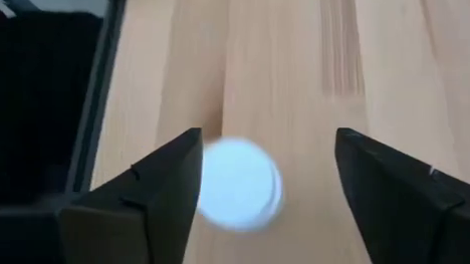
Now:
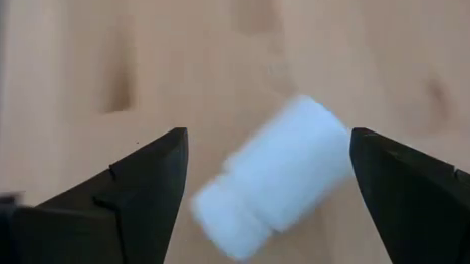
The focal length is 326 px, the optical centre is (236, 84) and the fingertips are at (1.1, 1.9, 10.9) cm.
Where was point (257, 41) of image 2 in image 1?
[338, 102]
